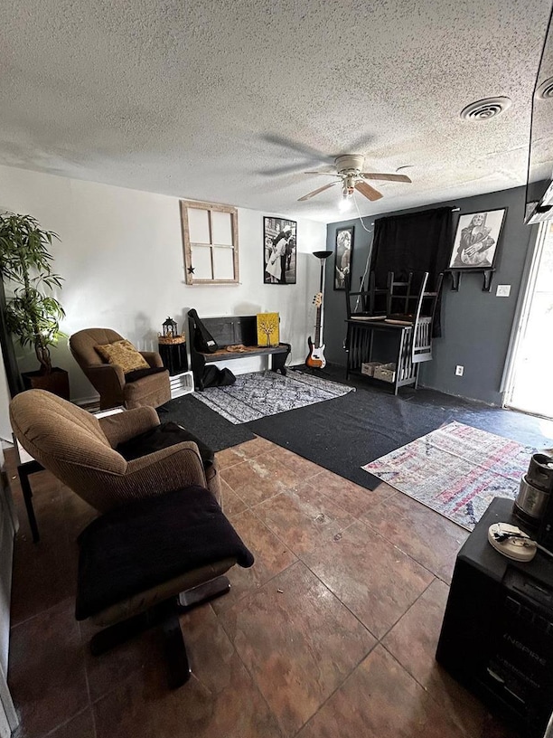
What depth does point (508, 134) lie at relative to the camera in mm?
2035

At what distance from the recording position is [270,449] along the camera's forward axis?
2.57 m

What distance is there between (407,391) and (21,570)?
12.7 feet

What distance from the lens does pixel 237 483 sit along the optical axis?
2.13 metres

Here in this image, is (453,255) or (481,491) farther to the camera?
(453,255)

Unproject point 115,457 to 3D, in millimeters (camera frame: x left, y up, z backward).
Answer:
(632, -344, -1210)

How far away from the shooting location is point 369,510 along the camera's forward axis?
1.90 m

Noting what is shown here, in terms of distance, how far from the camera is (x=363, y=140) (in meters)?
2.12

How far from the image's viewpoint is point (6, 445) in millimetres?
2560

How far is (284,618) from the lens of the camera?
4.24 feet

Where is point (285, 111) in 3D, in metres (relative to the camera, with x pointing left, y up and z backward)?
(-0.05, 1.49, -1.77)

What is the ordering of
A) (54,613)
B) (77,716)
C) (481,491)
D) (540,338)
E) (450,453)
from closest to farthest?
(77,716)
(54,613)
(481,491)
(450,453)
(540,338)

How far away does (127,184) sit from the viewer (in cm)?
313

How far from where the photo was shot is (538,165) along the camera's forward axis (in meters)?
1.34

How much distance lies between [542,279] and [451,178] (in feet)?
4.54

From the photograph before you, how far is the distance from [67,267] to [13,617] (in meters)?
2.93

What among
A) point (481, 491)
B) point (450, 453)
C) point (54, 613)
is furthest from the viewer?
point (450, 453)

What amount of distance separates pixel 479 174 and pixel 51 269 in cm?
411

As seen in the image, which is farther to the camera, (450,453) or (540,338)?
(540,338)

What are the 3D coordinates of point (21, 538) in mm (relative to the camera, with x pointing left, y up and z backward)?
(1360, -900, -1647)

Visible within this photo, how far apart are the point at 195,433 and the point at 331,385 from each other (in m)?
2.02

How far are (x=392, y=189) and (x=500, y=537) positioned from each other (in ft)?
10.8
